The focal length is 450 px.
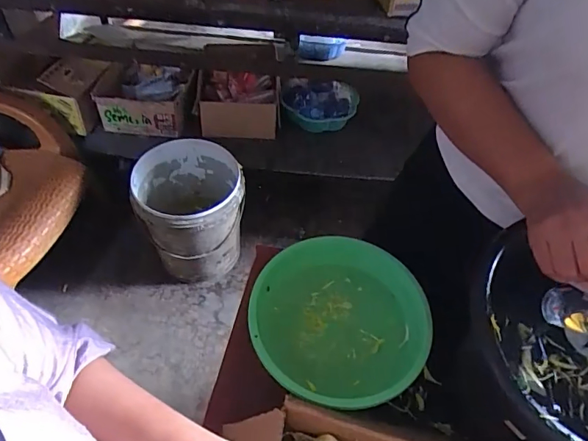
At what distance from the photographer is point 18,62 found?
121.9 centimetres

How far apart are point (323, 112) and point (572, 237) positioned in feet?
3.749

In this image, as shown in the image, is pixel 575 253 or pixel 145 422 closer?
pixel 145 422

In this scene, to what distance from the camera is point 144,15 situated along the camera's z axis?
1.054 m

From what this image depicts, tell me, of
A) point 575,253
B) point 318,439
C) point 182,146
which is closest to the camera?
point 575,253

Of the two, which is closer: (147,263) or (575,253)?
(575,253)

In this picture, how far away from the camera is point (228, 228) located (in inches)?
50.52

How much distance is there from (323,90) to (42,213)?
0.891 m

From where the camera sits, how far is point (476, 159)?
0.564 m

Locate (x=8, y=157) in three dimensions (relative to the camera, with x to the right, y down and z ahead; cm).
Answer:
(-84.5, -18.6, 132.3)

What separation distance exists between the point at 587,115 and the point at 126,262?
1.326m

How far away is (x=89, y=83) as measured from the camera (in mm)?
1298

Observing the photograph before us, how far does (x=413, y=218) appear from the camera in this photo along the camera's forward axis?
57.75 inches

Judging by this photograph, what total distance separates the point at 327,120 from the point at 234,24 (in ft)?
1.640

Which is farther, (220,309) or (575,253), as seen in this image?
(220,309)

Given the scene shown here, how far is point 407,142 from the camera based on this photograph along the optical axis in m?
1.410

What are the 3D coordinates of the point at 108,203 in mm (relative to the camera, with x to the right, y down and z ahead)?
(-606, -54, 1459)

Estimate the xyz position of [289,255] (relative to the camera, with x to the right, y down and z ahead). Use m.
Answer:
(-0.006, 0.050, 0.643)

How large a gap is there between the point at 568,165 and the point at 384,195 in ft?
3.281

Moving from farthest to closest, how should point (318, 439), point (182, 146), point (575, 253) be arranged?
point (182, 146)
point (318, 439)
point (575, 253)

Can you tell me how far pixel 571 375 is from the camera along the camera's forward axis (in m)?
0.488

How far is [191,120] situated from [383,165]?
2.026ft

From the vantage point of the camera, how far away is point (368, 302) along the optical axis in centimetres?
64.7
